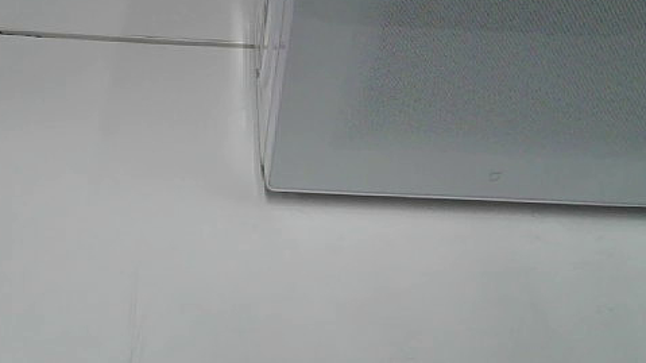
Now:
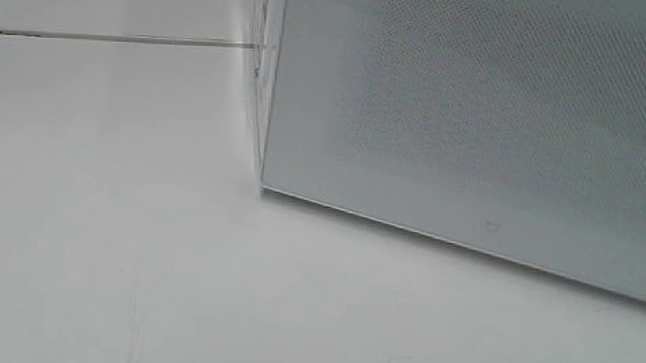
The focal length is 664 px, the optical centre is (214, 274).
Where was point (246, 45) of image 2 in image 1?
[246, 45]
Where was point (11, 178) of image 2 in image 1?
[11, 179]
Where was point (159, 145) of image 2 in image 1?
[159, 145]
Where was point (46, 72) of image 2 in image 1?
[46, 72]
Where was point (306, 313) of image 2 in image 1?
[307, 314]
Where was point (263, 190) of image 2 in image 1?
[268, 192]
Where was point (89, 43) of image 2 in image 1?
[89, 44]
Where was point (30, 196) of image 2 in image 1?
[30, 197]
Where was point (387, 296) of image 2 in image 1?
[388, 296]
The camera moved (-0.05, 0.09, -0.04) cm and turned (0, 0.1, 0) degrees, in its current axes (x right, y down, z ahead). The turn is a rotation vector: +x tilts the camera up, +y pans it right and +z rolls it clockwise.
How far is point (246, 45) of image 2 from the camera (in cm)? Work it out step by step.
In image 1: (246, 45)
Lens distortion: small
With the camera's turn undone = (246, 45) rotated by (0, -0.1, 0) degrees = (245, 45)
Shift in x = 245 - 246 = -1 px, too small to triangulate
Depth ≈ 69.7 cm
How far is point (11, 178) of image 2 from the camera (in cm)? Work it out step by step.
In image 1: (11, 179)
Lens distortion: small
With the camera's turn undone = (11, 179) rotated by (0, -0.1, 0) degrees = (10, 179)
Shift in x = 10 - 11 = -1 px, too small to triangulate
Depth ≈ 54.1 cm
